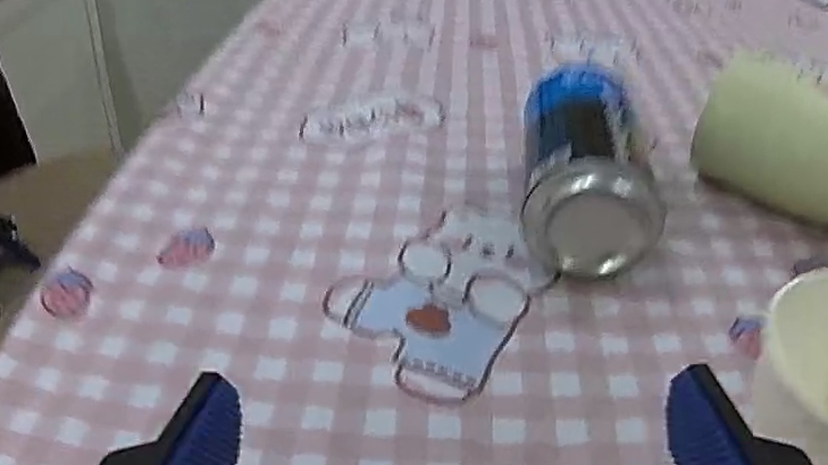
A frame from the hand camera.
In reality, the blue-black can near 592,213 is 5.6 cm wide.
